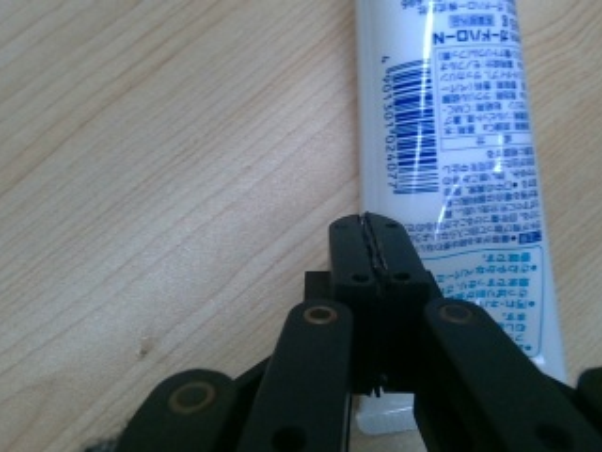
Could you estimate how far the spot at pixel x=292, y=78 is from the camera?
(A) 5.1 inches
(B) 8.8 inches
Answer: A
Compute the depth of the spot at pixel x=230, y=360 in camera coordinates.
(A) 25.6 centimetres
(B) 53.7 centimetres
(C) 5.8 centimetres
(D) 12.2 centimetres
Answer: D
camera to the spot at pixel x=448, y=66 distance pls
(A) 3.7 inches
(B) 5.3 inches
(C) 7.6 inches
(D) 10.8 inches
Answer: A
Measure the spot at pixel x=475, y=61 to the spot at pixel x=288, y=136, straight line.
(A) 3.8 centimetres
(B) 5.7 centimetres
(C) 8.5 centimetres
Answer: B
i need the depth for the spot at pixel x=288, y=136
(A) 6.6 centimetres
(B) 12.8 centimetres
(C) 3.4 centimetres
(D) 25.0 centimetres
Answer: B
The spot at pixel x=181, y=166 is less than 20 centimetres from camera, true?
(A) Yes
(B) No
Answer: A
